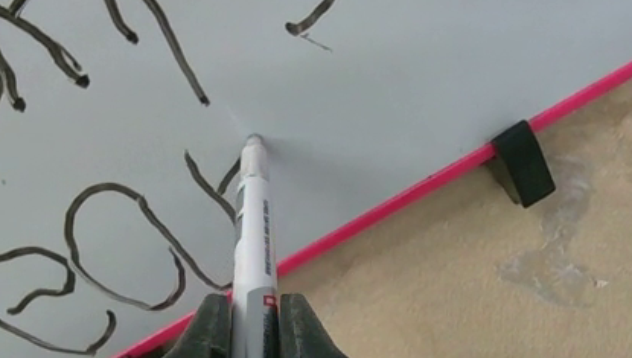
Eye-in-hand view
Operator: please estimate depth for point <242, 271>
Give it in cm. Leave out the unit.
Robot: 14.9
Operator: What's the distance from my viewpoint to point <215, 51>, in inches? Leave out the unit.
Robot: 7.3
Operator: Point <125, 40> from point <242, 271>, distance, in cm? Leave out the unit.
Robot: 7.6
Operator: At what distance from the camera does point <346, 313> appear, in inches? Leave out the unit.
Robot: 9.9
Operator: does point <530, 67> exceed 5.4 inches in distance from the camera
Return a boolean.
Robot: True
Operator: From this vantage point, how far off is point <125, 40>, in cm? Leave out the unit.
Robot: 18.1
